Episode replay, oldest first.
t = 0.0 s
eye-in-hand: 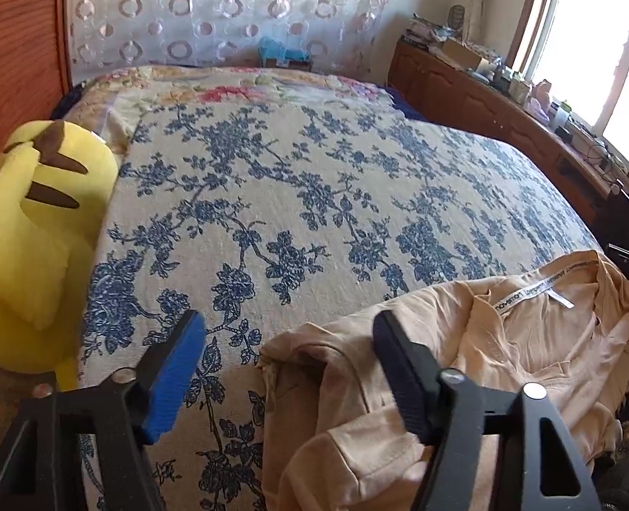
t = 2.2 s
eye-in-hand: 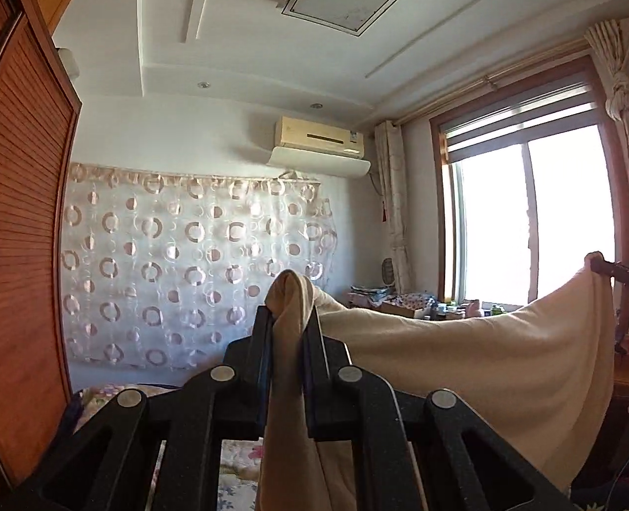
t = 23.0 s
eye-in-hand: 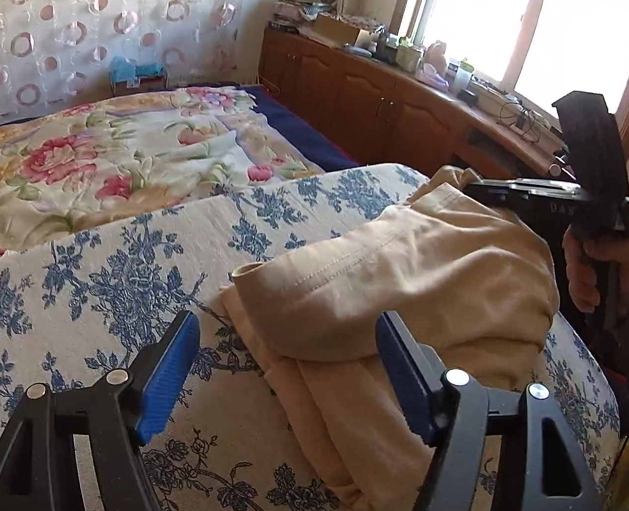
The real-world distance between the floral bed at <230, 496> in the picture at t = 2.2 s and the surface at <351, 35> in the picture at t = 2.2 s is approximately 2138 millimeters.
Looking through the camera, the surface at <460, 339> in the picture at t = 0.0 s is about 168 millimeters away.
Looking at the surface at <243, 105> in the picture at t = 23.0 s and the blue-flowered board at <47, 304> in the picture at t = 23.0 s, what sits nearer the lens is the blue-flowered board at <47, 304> in the picture at t = 23.0 s.
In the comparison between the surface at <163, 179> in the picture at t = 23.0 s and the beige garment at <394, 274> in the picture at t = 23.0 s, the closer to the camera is the beige garment at <394, 274> in the picture at t = 23.0 s.
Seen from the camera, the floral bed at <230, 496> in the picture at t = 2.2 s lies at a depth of 453 millimeters.
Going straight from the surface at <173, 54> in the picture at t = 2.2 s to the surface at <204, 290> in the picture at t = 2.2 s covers 1679 millimeters.
